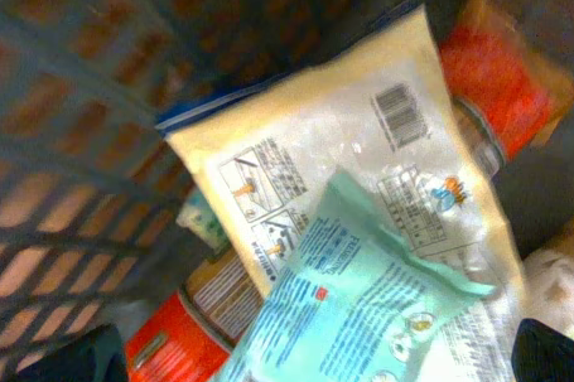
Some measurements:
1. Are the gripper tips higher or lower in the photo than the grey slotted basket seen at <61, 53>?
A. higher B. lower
B. lower
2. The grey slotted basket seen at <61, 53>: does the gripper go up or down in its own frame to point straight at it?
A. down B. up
B. up
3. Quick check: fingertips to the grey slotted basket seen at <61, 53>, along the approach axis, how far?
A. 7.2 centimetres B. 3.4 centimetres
A. 7.2 centimetres
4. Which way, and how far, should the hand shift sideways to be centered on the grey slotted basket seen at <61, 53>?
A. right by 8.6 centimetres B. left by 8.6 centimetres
B. left by 8.6 centimetres
